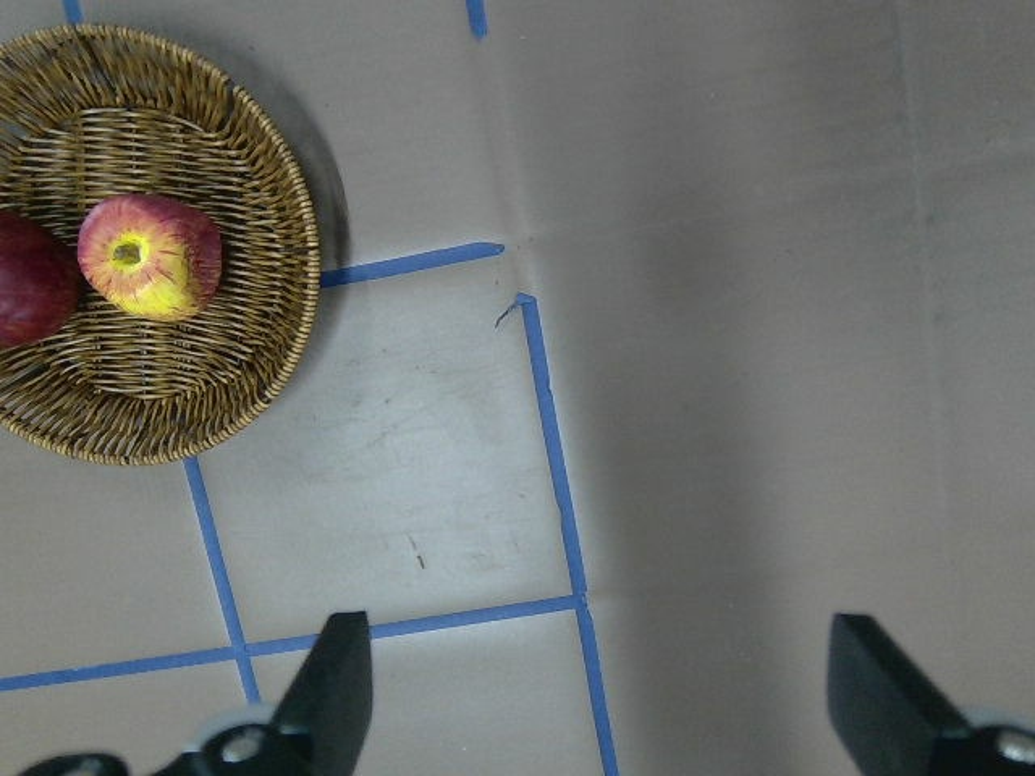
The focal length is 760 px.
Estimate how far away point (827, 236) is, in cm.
44.8
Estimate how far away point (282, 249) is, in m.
0.454
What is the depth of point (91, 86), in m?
0.436
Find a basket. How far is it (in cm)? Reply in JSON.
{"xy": [109, 109], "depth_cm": 44.3}
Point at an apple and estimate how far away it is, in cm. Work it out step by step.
Location: (149, 246)
Edges: (149, 194), (149, 317)
Apparent span = 317 - 194 = 123 px
Actual span ≈ 6.6 cm
Distance from the camera = focal length · actual span / apparent span = 760 · 6.6 / 123 = 40.8 cm
